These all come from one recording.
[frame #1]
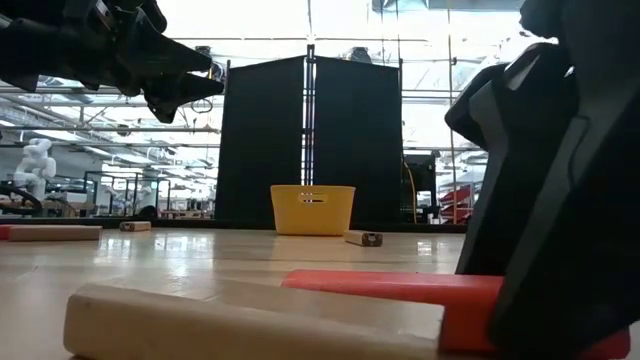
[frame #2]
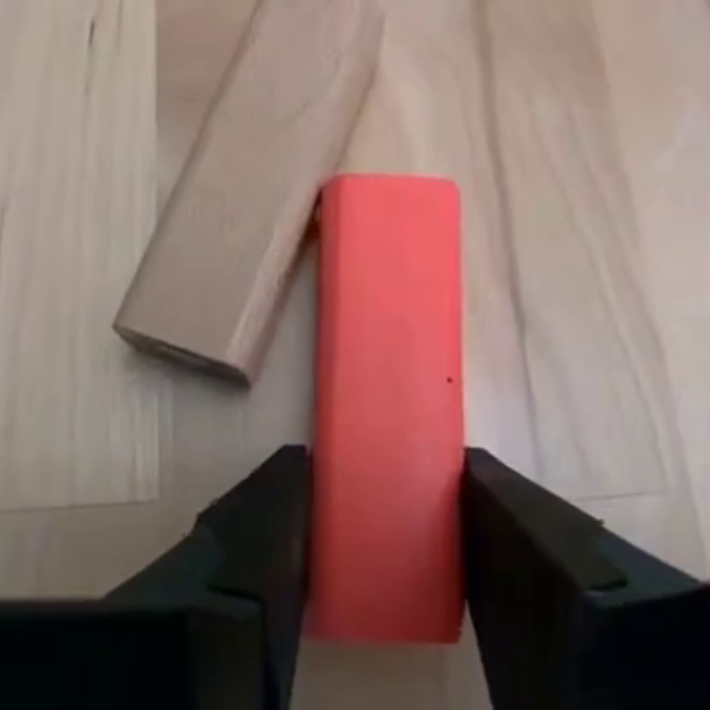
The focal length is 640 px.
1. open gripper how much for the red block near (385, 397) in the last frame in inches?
0.9
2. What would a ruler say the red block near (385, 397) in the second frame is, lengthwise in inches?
2.8
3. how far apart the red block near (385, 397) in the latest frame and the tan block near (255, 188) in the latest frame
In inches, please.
1.5
